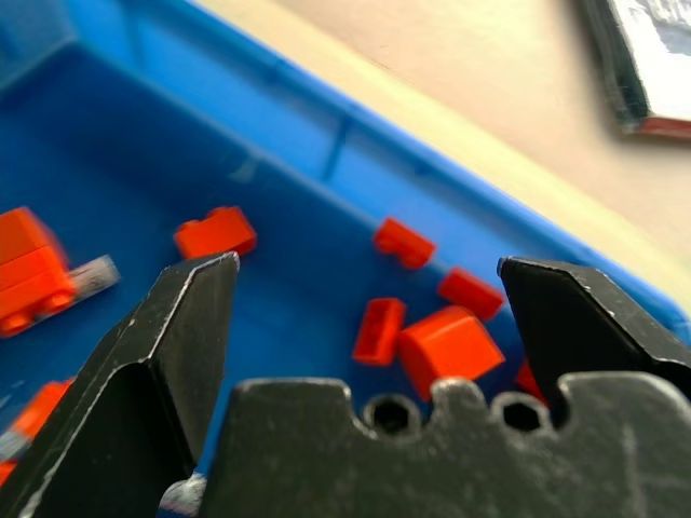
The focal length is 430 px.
**nearer the camera? the point at (310,94) or the point at (462,112)**
point at (310,94)

**Tell me if the point at (256,348) is farther away than the point at (597,278). Return a boolean.**
true

**Figure out whether the point at (452,95) or the point at (204,130) is nearer the camera.**
point at (204,130)

**Please report the distance between the lens and the point at (629,76). (Unit: meters) Leave out the unit.**
0.265

**Work out how far the point at (629,76) is from the point at (452,95). (Unit: meters) Leave out the unit.**
0.118

